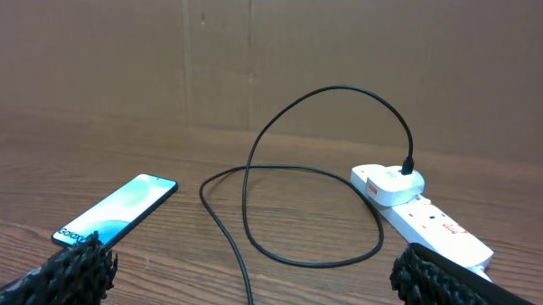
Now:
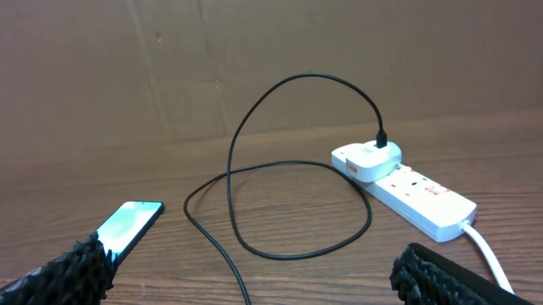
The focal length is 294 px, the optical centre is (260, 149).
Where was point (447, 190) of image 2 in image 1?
[465, 231]
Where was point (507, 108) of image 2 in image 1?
[535, 162]
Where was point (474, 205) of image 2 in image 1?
[491, 252]
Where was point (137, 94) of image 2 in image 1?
[170, 71]
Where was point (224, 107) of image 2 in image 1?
[252, 102]
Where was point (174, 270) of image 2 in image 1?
[180, 251]
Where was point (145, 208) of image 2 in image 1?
[159, 184]
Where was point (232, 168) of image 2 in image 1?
[252, 163]
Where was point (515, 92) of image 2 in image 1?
out of view
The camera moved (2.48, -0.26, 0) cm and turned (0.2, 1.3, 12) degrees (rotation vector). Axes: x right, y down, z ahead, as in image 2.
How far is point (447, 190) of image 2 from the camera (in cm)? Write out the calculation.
In image 1: (465, 231)
Lens distortion: small
Without the rotation = (465, 231) rotated by (-0.2, -1.3, -12) degrees = (468, 188)
Shift in x = 468 - 447 = 21 px
Pixels from centre = 468 - 260 = 208 px
Depth = (focal length · move right - pixels from centre · move ahead) / shift = (294 · 2.48 - 208 · 0) / 21 = (729.12 - 0) / 21 = 729.12 / 21 = 34.7 cm
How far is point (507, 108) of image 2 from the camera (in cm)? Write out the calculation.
In image 1: (535, 162)
Lens distortion: small
Without the rotation = (535, 162) rotated by (-0.2, -1.3, -12) degrees = (520, 107)
Shift in x = 520 - 507 = 13 px
Pixels from centre = 520 - 260 = 260 px
Depth = (focal length · move right - pixels from centre · move ahead) / shift = (294 · 2.48 - 260 · 0) / 13 = (729.12 - 0) / 13 = 729.12 / 13 = 56.1 cm
